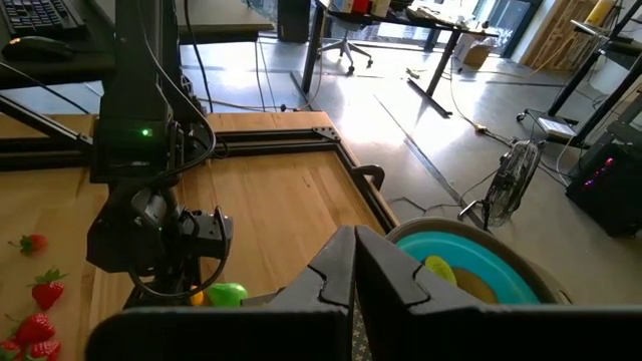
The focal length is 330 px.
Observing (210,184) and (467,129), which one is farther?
(467,129)

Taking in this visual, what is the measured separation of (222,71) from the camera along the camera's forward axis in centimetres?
289.1

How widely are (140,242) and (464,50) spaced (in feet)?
16.95

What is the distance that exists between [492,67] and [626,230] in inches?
129.76

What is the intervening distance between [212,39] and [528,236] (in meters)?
2.18

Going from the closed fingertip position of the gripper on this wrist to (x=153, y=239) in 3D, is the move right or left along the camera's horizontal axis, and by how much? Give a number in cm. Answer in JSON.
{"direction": "left", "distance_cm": 17.2}

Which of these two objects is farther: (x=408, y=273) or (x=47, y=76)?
(x=47, y=76)

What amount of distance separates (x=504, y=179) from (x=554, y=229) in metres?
0.78

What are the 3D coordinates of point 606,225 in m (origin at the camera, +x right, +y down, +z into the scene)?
(2.036, 0.333, 2.347)

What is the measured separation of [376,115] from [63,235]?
265.0cm

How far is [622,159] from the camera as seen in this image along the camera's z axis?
7.481ft

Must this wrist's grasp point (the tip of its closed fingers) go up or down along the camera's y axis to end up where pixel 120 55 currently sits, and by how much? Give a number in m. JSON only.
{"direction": "up", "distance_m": 0.144}

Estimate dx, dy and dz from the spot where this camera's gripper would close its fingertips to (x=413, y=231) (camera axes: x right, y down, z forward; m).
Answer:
(0.090, 0.042, 0.272)

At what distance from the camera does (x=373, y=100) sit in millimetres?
3135

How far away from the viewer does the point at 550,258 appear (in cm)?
200.4

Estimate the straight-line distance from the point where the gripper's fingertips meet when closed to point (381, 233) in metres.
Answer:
0.56

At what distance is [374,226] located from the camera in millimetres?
664

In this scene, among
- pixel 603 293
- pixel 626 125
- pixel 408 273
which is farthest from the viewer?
pixel 626 125

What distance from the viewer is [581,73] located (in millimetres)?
3275

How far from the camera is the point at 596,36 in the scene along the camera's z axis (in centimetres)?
282.9

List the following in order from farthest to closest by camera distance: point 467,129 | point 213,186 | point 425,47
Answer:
point 425,47, point 467,129, point 213,186

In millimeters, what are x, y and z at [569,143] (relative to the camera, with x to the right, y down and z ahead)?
(2349, -349, 3127)

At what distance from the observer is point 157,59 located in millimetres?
339

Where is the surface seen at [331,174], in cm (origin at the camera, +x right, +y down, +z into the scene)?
(0.8, -1.1, 76.0)

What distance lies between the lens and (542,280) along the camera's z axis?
0.35 metres

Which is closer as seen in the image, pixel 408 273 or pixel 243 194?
pixel 408 273

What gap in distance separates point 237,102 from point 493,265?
8.036 feet
